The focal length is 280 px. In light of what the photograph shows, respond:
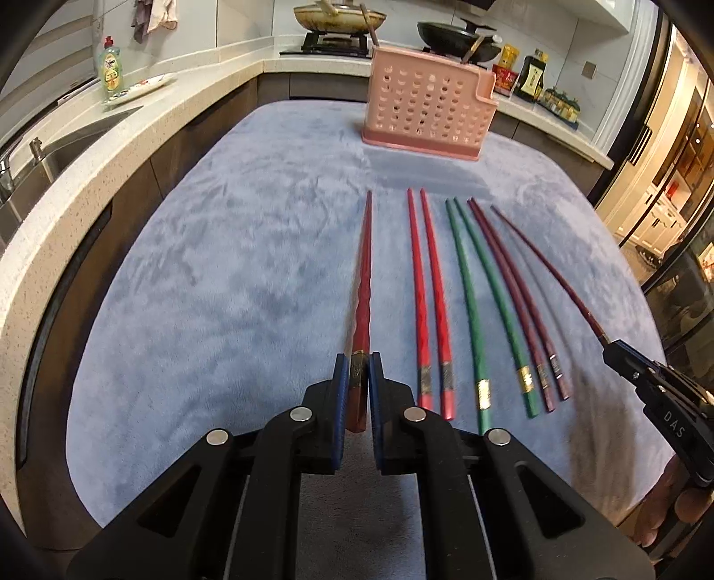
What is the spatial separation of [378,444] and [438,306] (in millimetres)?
144

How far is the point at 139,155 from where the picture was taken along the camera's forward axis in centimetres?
22.7

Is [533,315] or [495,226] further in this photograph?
[495,226]

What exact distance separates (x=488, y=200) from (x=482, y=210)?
3.9cm

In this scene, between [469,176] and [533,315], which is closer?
[533,315]

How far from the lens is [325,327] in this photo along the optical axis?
184 mm

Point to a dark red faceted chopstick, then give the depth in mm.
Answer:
(362, 285), 201 mm

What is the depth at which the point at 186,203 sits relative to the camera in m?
0.24

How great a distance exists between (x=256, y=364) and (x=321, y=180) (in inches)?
8.18

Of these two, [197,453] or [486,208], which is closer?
[197,453]

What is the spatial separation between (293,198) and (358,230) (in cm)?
7.7

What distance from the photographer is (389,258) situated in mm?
227

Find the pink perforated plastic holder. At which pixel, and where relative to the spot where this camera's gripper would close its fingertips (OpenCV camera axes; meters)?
(429, 112), offset (0.096, -0.273, 0.174)

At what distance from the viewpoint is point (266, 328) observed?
0.18 metres

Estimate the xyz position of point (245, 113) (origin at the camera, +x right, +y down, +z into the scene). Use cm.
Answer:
(-29.0, -45.4, 55.9)

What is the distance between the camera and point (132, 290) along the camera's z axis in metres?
0.18

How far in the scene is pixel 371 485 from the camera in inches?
5.04

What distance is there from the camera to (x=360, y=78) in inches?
23.19

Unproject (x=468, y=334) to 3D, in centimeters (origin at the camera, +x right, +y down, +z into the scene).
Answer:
(8.3, 3.4, 19.3)
